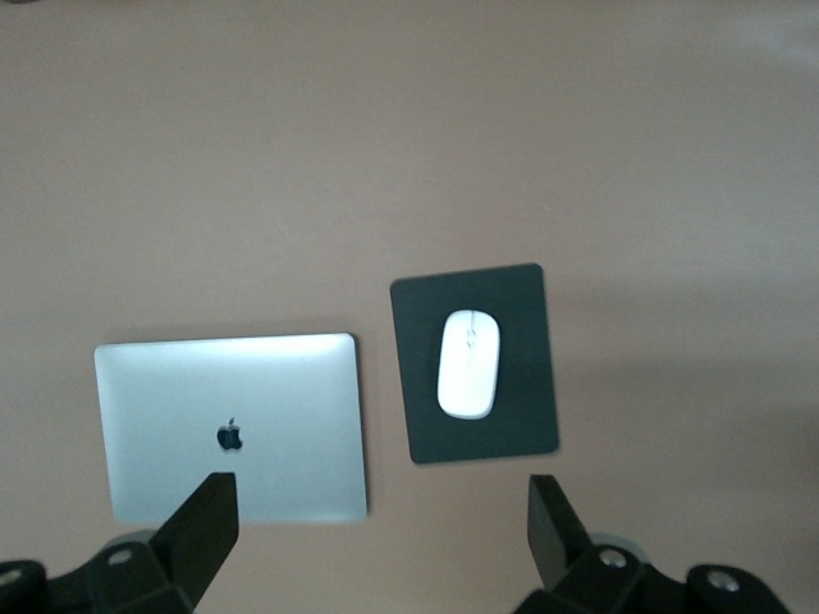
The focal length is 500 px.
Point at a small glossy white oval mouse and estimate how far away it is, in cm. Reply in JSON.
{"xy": [470, 342], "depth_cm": 52.2}
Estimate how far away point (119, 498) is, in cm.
57.9
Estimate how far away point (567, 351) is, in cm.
52.9
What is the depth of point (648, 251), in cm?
51.4
